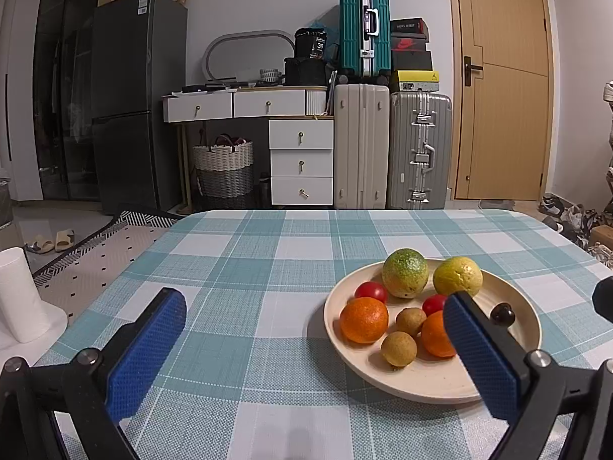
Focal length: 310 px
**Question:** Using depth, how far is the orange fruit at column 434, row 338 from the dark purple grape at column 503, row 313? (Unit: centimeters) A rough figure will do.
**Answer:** 8 cm

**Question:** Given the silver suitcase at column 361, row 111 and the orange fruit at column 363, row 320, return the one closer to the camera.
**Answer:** the orange fruit

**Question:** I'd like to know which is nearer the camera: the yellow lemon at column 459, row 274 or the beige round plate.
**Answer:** the beige round plate

